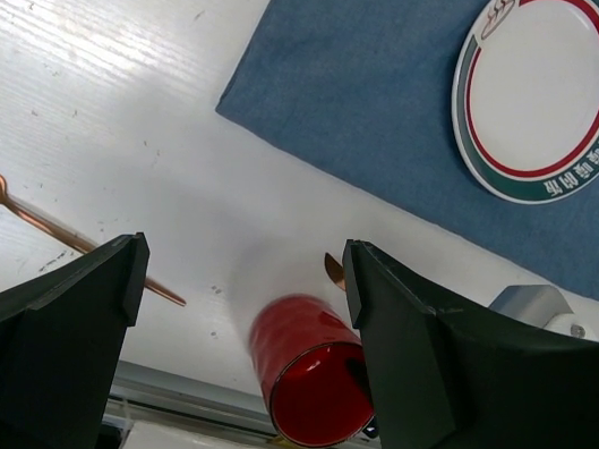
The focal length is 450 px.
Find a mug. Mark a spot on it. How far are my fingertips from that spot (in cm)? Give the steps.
Where the fingertips would meet: at (242, 248), depth ≈ 14.9 cm
Mug: at (311, 375), depth ≈ 37.2 cm
Forward = object depth − fingertip depth = 37.2 − 14.9 = 22.3 cm
Right of the fingertips ≈ 4.9 cm
Down from the fingertips ≈ 13.2 cm
Distance = √(forward² + right² + down²) = √(22.3² + 4.9² + 13.2²) = 26.4 cm
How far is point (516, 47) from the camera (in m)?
0.374
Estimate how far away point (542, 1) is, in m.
0.366
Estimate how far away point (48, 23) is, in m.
0.292
